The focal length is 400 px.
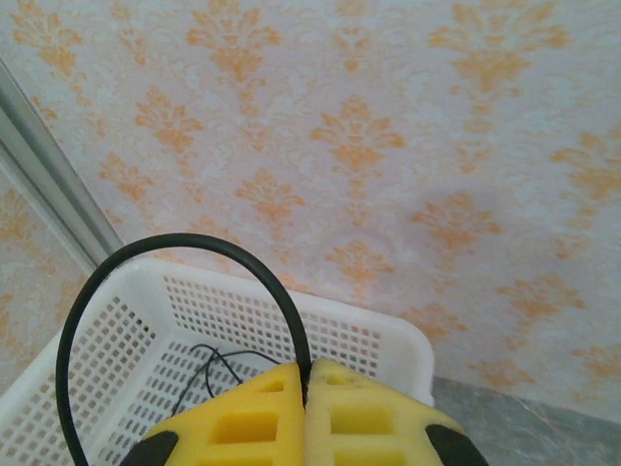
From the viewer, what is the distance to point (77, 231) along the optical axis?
0.401 metres

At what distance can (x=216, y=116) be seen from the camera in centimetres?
27.5

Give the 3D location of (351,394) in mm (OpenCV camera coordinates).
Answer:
(8, 30, 73)

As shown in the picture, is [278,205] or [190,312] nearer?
[278,205]

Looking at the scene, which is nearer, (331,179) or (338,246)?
(331,179)

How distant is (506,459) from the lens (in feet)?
1.185

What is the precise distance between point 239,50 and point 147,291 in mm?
314

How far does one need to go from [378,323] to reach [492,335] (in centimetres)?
10.0

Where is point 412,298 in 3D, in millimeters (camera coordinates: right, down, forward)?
(89, 57, 347)

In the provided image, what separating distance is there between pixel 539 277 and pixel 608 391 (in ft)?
0.530

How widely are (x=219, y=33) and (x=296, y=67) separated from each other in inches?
1.95

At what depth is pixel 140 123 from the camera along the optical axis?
0.304 metres

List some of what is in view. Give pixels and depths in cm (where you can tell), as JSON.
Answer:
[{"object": "thin black wire", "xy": [220, 356]}, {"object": "orange-patterned wall", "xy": [393, 144], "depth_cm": 24.7}, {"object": "black cable", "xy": [192, 241]}, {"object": "white basket", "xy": [393, 336], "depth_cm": 35.6}]

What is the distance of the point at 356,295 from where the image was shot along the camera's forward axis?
370 millimetres

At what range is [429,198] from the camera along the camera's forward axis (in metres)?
0.267

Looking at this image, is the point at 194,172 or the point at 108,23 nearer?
the point at 108,23

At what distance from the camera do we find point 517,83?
0.198m

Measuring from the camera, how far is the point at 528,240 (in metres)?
0.264
